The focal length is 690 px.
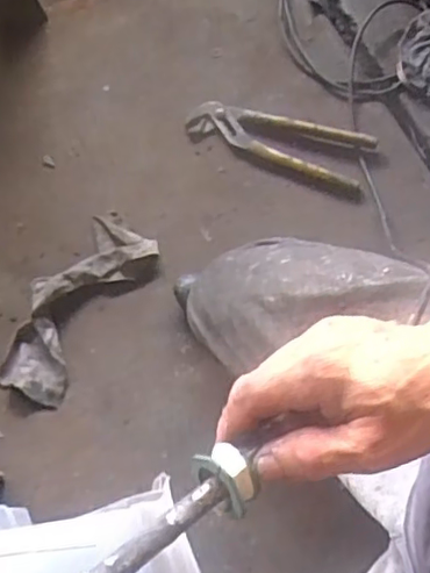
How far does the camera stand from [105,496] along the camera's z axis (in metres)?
0.73

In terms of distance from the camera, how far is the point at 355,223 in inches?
32.46

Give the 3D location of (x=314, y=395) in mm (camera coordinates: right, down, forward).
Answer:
(46, 50, 323)

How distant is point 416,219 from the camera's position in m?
0.80

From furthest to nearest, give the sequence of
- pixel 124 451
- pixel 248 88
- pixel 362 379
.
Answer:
pixel 248 88 > pixel 124 451 > pixel 362 379

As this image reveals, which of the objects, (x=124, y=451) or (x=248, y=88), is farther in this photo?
(x=248, y=88)

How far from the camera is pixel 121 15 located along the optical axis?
0.99 m

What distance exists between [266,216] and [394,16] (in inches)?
13.10

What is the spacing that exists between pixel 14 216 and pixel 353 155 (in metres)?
0.42

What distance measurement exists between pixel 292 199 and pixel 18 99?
0.39 m

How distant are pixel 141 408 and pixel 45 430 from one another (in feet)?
0.33

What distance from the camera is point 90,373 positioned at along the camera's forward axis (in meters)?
0.79

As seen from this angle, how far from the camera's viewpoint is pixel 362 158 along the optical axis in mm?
829

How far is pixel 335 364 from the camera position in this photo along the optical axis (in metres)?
0.32

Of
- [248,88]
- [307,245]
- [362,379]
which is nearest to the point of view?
[362,379]

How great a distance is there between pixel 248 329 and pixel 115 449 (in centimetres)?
21.6

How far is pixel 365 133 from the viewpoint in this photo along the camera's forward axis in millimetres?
835

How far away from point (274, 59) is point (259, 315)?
0.45 meters

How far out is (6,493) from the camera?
740 millimetres

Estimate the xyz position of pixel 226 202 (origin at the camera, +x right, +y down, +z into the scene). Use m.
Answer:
(0.014, -0.102, 0.838)

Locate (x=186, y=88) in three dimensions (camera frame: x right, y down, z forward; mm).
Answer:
(-38, -265, 915)

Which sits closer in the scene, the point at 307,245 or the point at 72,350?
the point at 307,245

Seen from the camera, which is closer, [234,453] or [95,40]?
[234,453]
